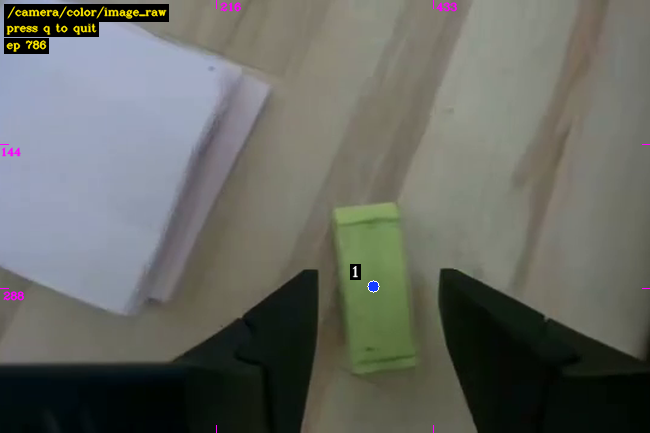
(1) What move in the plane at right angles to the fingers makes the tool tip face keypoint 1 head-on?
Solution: left 0.0 inches and down 0.2 inches
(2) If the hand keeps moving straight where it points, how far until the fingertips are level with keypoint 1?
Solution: 0.3 inches
